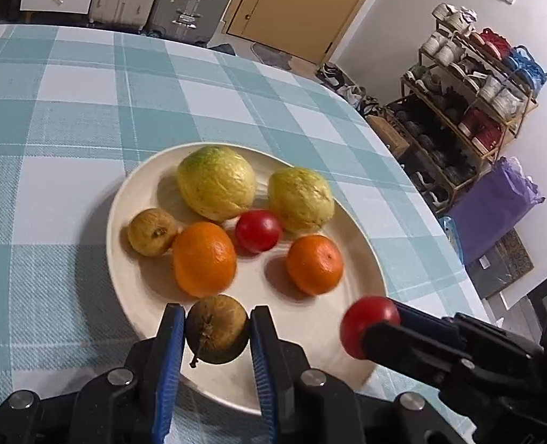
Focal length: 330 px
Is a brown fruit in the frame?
yes
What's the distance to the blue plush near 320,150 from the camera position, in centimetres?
not in frame
